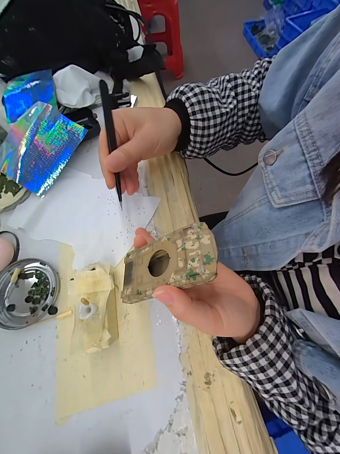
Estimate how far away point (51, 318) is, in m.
0.20
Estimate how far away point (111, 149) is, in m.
0.19
